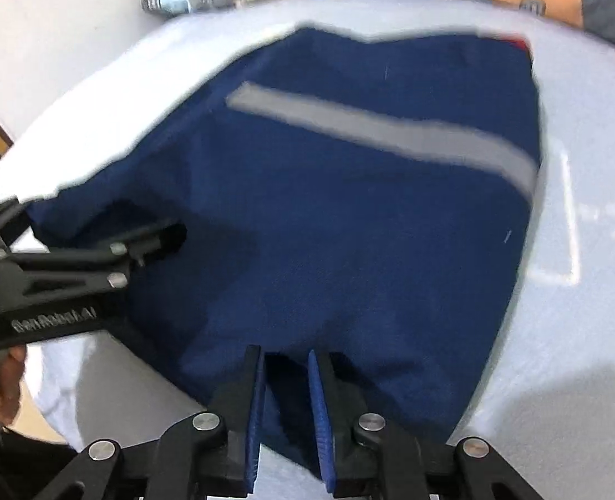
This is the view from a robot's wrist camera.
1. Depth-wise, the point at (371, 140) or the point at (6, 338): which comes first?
the point at (6, 338)
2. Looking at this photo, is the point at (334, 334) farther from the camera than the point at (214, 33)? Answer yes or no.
no
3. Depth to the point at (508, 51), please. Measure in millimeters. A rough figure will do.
approximately 211 mm
